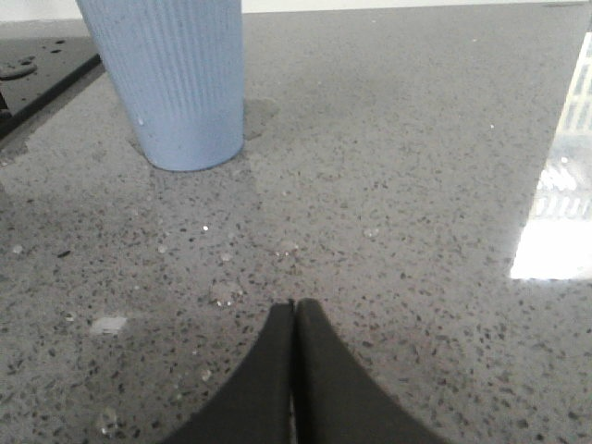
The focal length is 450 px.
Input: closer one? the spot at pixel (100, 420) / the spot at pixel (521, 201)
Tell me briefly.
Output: The spot at pixel (100, 420) is closer to the camera.
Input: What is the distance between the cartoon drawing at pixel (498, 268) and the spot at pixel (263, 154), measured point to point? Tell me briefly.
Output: This photo doesn't show any cartoon drawing.
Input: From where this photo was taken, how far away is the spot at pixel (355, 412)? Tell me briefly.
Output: Depth: 2.6 inches.
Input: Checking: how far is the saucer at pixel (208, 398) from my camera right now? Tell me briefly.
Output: I can't tell, because I don't see any saucer.
